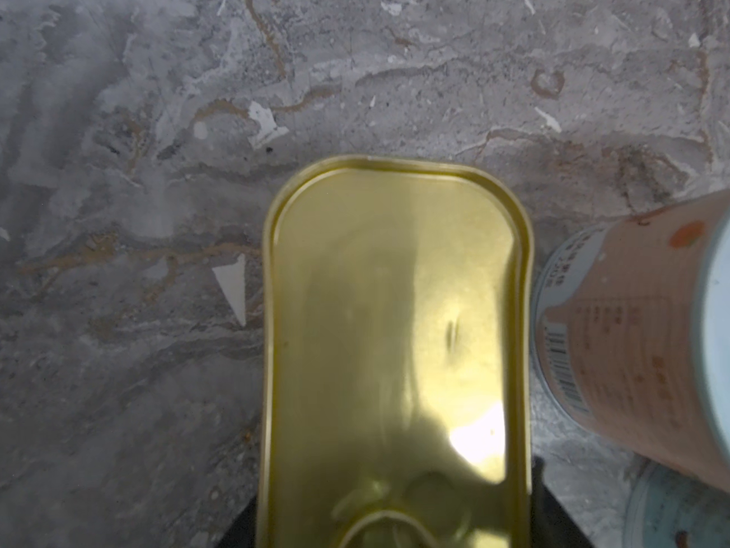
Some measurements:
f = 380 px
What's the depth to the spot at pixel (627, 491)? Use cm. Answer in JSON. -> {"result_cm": 13.1}
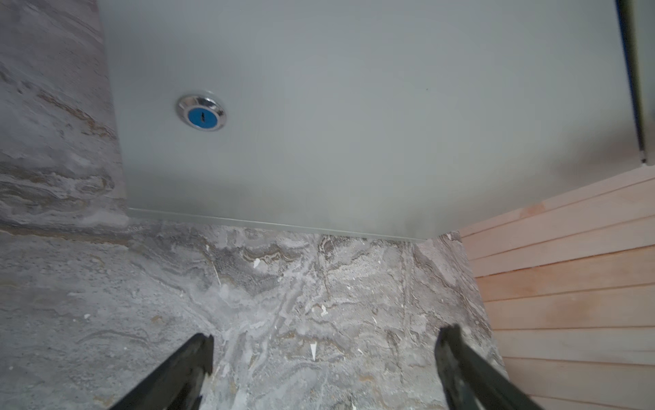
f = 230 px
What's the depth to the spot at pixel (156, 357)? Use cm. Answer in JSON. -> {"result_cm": 21.6}
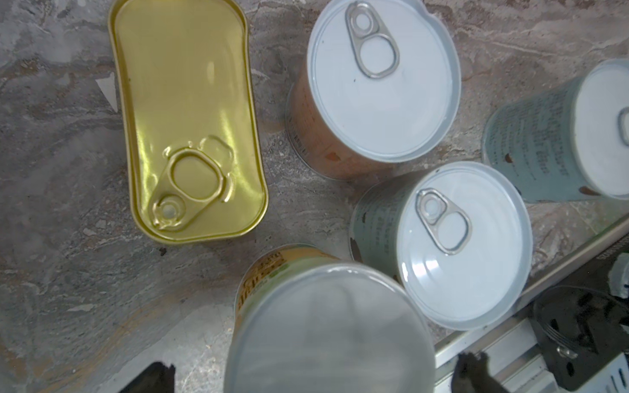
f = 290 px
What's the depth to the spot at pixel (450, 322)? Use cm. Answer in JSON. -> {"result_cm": 13.4}
